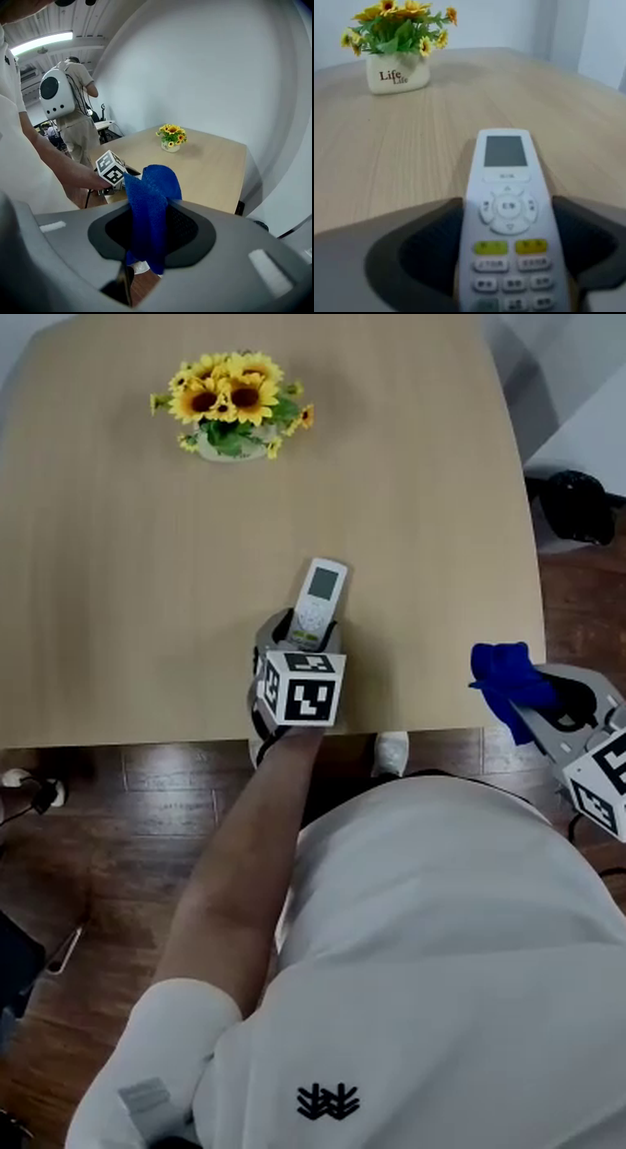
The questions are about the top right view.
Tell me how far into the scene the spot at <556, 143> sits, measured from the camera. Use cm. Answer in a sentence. The camera is 16.4 centimeters from the spot at <556, 143>.
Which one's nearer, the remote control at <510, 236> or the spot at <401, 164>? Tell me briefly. The remote control at <510, 236>, it seems.
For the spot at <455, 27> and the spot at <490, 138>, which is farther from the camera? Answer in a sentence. The spot at <455, 27> lies farther out.
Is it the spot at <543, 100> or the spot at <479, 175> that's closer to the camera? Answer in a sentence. Pretty sure it's the spot at <479, 175>.
